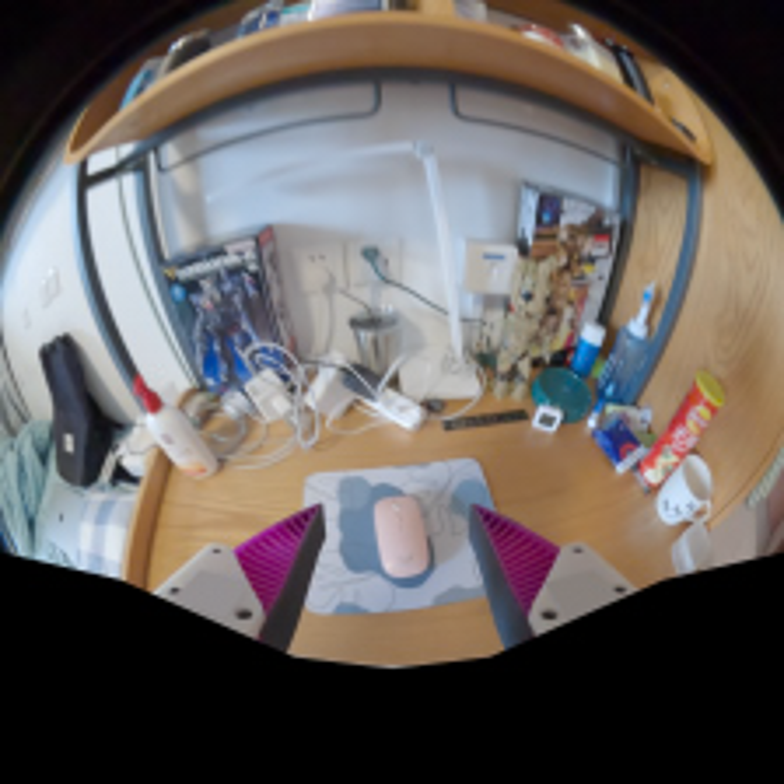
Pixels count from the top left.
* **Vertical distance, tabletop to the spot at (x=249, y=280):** 24 cm
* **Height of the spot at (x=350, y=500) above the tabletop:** 0 cm
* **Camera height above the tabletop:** 39 cm
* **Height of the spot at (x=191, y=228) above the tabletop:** 35 cm
